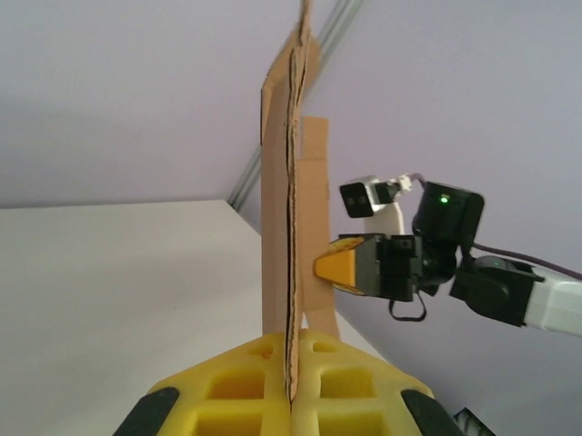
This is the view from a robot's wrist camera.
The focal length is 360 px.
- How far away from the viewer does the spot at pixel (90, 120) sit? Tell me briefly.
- Somewhere near 21.3 inches.
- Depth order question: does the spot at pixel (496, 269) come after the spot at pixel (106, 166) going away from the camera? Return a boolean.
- false
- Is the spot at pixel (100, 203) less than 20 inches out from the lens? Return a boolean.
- false
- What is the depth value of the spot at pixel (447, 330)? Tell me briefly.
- Approximately 29.4 inches.
